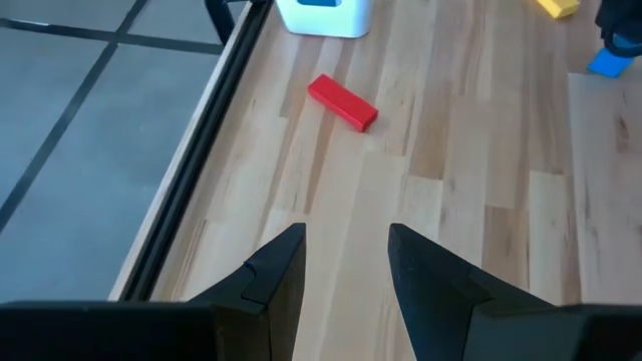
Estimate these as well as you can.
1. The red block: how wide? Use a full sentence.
From the image, the width of the red block is estimated at 3.2 cm.
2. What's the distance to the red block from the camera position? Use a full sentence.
The red block sits 40.2 cm from the camera.
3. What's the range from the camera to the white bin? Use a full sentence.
The white bin is at a depth of 42.5 cm.
